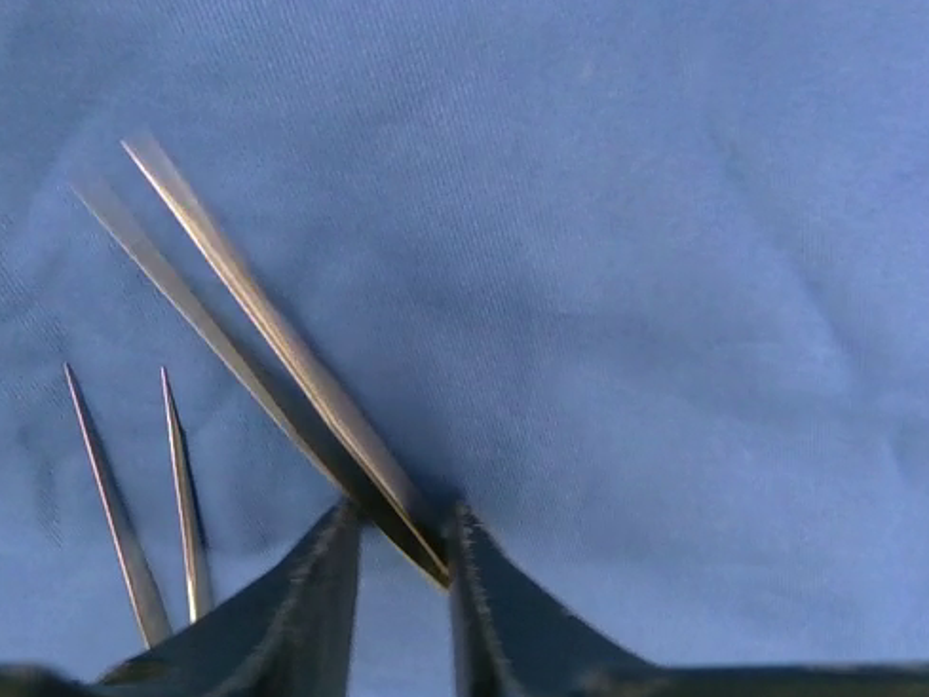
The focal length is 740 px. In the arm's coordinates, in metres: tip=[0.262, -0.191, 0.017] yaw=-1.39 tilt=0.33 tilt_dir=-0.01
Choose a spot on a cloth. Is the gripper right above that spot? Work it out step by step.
Cloth: pixel (650, 223)
Where the gripper would land: (404, 512)
Error right in the image ≈ 0.041 m
Error up in the image ≈ 0.060 m
Image right, in the arm's axes = (cos(yaw), sin(yaw)) = (cos(-1.39), sin(-1.39)) = (0.180, -0.984)
Image up, in the arm's axes = (-sin(yaw), cos(yaw)) = (0.984, 0.180)
Move = error right × image right + error up × image up = 0.041 × (0.180, -0.984) + 0.060 × (0.984, 0.180) = (0.066, -0.030) m
Target = tip + move = (0.262, -0.191) + (0.066, -0.030) = (0.328, -0.221) m
Distance to move = √(0.066² + (-0.030)²) = 0.072 m
Lined up (within 0.02 m)? 0.072 ≥ 0.02, so no
